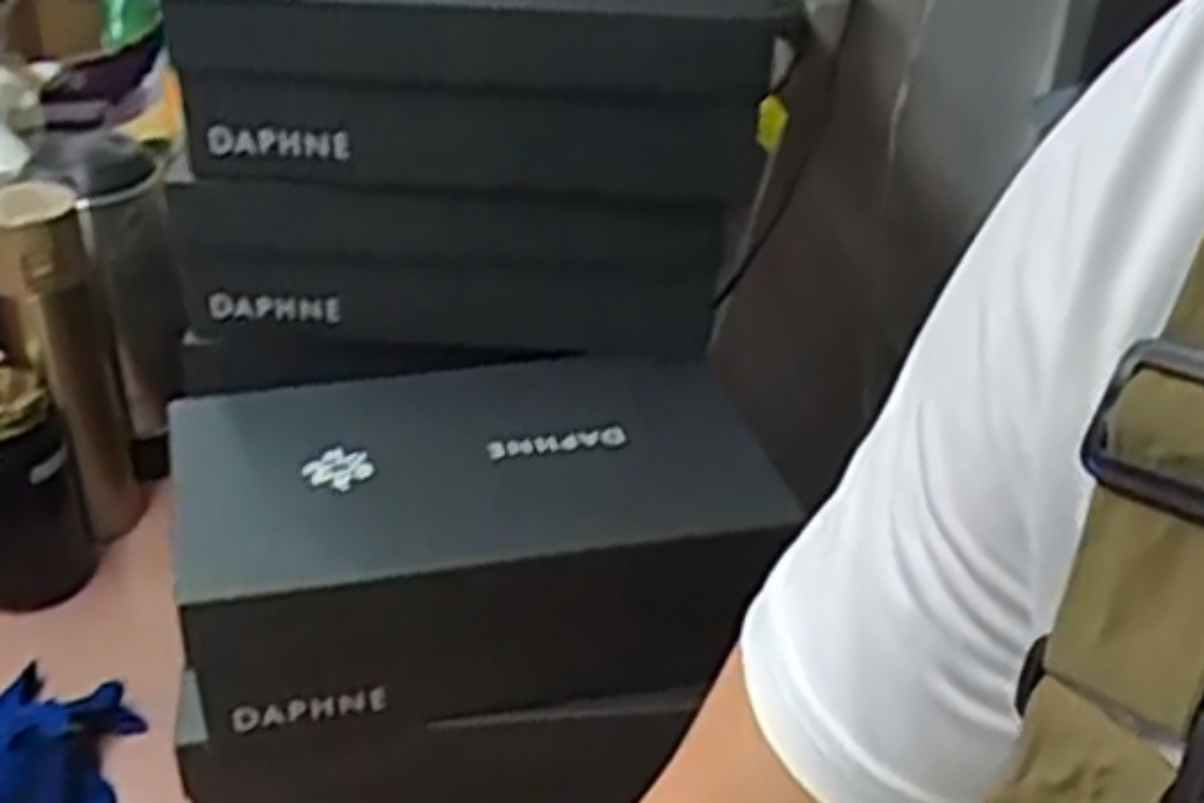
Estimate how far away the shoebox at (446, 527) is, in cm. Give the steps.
Opposite edges: (176, 580), (801, 510)
True size ≈ 32.6 cm
Apparent size = √((801 - 176)² + (580 - 510)²) = 629 px
Focal length ≈ 1430 px
Distance = focal length · true size / apparent size = 1430 · 32.6 / 629 = 74.1 cm
